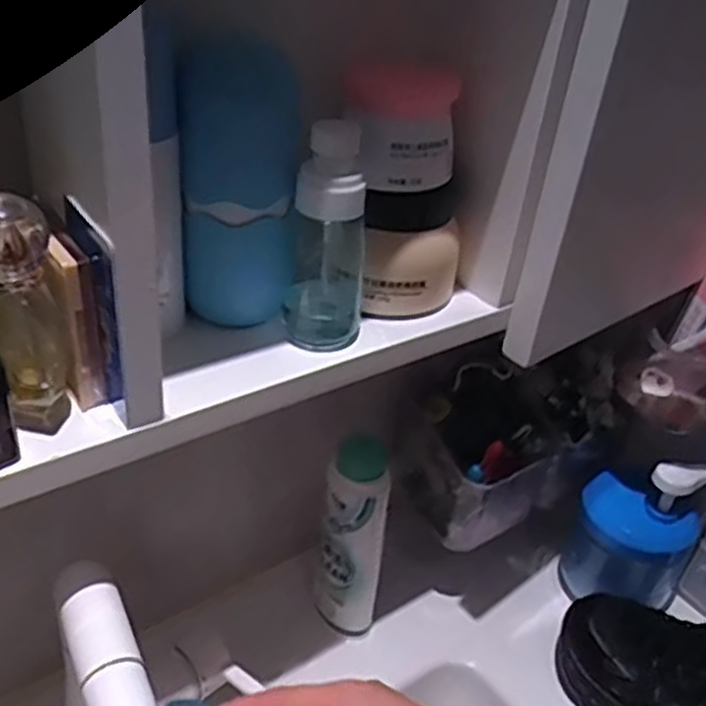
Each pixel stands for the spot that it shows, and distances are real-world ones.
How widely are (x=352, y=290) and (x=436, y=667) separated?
13.44 inches

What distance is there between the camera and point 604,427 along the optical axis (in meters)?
0.615

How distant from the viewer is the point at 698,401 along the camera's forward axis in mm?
524

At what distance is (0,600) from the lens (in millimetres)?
498

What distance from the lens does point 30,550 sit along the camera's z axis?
19.77 inches

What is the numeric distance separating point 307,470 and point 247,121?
0.326 metres

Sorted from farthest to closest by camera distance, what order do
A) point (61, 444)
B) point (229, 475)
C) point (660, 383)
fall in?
point (229, 475), point (660, 383), point (61, 444)

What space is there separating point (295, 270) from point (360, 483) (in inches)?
7.27

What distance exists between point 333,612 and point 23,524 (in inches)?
9.29

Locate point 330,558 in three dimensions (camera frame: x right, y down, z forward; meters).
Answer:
(-0.016, 0.151, 0.549)

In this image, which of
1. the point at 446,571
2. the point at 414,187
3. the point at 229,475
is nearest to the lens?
the point at 414,187

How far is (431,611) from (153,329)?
1.346 feet

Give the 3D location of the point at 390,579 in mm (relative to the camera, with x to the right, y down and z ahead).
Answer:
(33, 196, 646)

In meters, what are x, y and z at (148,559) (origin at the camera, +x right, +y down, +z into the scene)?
(-0.150, 0.151, 0.546)

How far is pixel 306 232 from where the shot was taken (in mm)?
363

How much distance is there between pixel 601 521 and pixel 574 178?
317 mm

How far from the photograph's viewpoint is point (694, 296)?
536 mm

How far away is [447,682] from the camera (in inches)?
22.04

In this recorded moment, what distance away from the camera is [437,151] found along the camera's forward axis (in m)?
0.376

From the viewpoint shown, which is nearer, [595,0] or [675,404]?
[595,0]

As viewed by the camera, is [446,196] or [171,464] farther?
[171,464]

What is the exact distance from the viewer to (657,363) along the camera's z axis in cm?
51.7

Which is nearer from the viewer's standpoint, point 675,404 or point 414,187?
point 414,187
